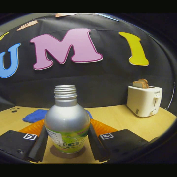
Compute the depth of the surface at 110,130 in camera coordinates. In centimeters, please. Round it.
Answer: 9 centimeters.
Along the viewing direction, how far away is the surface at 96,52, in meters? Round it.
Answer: 0.35 meters.
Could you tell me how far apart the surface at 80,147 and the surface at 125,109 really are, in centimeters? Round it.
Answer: 40 centimeters.
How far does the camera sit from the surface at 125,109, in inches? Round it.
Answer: 17 inches.
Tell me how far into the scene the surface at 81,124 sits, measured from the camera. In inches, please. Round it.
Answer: 3 inches.
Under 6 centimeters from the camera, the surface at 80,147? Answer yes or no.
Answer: No.
